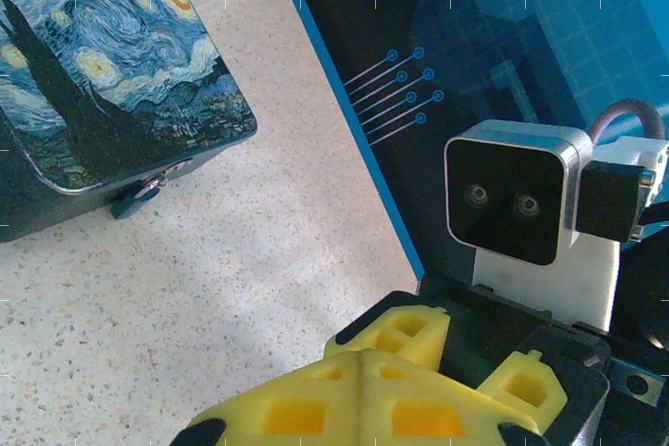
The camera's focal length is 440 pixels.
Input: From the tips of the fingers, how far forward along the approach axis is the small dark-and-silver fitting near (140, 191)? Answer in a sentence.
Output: Ignoring sideways offset, the small dark-and-silver fitting near (140, 191) is ahead of the fingertips along the tool axis by 7.1 inches.
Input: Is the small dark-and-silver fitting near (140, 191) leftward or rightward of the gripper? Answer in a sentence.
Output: To grasp the small dark-and-silver fitting near (140, 191), the jaws have to slide left.
